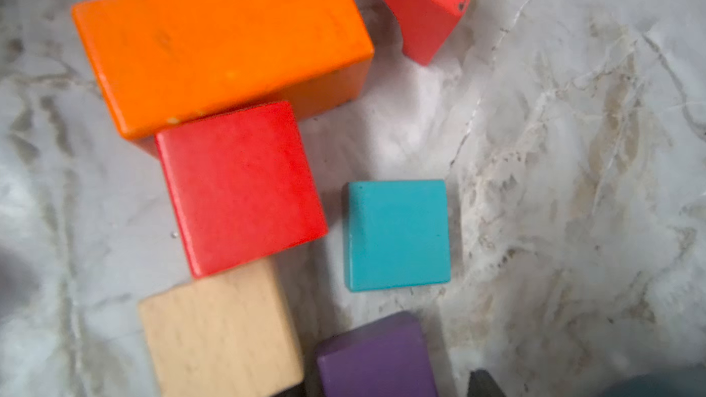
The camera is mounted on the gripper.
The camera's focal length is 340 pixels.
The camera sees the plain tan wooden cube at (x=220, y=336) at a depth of 7.8 centimetres.
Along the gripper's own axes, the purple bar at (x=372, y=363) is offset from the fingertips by 0.5 centimetres to the left, 0.9 centimetres up and 0.0 centimetres forward.
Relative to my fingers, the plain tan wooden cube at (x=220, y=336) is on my left.
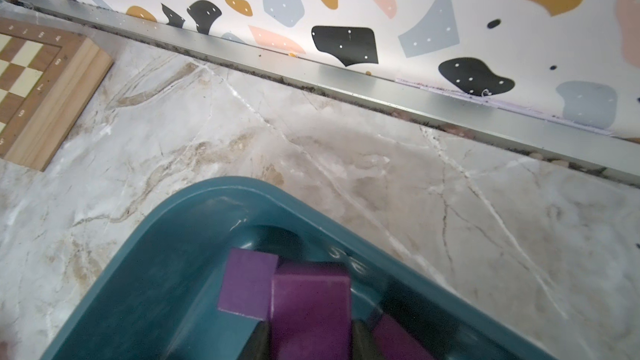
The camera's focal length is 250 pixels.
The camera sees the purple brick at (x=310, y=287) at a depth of 9.2 centimetres.
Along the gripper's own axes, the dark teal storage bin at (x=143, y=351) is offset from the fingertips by 9.5 centimetres to the left, 5.0 centimetres down and 2.5 centimetres forward.
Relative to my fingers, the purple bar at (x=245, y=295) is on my left.
